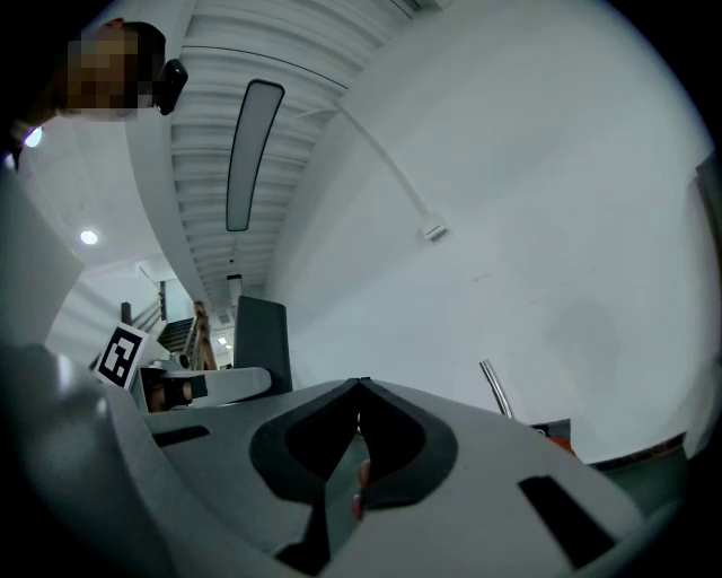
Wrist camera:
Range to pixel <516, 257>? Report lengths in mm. 458 millimeters
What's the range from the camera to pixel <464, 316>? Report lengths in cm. 63 centimeters
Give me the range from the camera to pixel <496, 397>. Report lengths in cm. 36 centimeters
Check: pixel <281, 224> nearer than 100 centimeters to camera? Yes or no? no
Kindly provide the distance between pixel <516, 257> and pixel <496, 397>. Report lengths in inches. 18 inches
